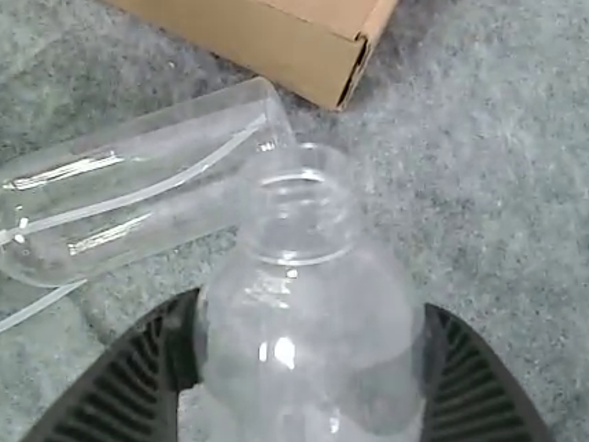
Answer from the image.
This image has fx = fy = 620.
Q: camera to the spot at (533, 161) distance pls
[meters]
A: 0.242 m
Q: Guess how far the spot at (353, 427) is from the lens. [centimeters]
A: 12.2 cm
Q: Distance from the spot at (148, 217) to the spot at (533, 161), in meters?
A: 0.148 m
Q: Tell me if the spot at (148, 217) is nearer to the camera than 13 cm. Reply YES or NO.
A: NO
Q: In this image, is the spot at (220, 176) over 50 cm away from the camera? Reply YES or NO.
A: NO
